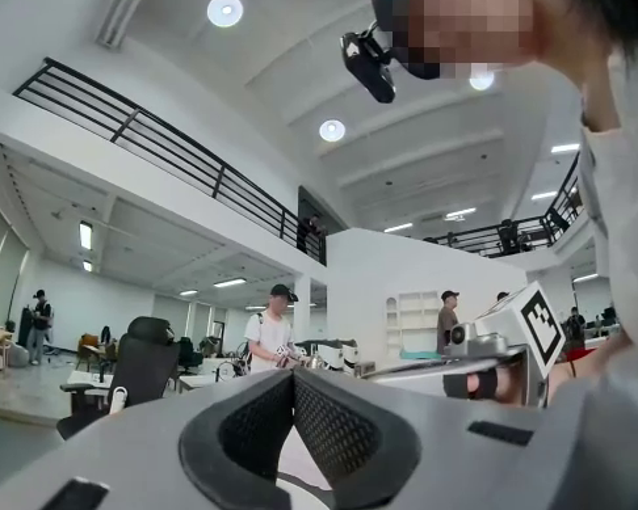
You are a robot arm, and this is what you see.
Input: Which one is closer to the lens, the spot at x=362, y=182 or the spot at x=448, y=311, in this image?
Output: The spot at x=448, y=311.
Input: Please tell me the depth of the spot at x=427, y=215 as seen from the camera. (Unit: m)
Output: 7.02 m.
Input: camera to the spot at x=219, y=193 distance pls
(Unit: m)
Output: 2.68 m.
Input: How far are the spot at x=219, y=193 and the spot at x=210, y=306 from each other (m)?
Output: 4.93 m.
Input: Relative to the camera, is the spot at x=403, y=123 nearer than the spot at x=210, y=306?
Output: Yes.
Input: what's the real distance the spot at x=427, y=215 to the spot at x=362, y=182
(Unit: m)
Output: 2.87 m.
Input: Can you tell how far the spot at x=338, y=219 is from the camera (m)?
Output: 6.42 m.
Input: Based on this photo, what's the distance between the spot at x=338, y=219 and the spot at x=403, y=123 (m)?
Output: 3.30 m.
